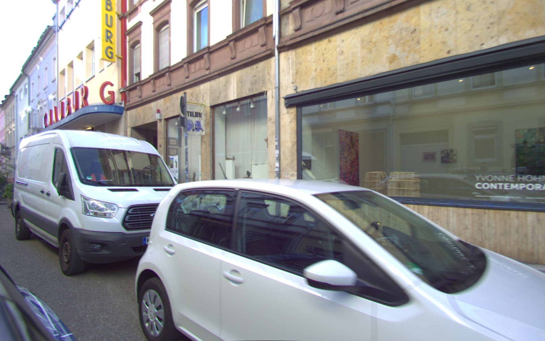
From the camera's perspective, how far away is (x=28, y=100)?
30.3 metres

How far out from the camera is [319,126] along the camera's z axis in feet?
25.2

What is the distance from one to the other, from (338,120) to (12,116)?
162 feet

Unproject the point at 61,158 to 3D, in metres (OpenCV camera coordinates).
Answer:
(-3.57, -0.19, 4.89)

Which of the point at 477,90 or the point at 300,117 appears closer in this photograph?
the point at 300,117

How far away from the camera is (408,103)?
1003 centimetres

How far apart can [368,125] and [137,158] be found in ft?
25.1

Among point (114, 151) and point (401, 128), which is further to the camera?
point (401, 128)

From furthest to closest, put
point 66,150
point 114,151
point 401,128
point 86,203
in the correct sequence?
point 401,128
point 114,151
point 66,150
point 86,203

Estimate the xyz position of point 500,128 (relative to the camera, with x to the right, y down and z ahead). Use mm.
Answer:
(6811, -1171, 8306)

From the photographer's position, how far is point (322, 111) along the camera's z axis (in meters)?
7.90

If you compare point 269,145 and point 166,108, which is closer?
point 269,145

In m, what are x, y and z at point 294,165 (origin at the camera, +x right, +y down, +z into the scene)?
(0.62, -0.08, 6.75)

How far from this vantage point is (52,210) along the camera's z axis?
4.80 meters

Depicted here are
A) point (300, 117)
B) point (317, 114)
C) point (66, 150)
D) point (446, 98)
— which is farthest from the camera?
point (446, 98)

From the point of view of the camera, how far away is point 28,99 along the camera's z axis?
3025 centimetres

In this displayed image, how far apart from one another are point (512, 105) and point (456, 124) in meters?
1.40

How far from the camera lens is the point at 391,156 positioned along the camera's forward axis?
408 inches

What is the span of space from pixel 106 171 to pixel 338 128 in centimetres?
624

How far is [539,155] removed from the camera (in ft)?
25.4

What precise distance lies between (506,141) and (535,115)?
0.91m

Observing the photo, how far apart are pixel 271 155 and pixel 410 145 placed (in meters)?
5.20

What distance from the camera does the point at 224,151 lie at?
946 cm
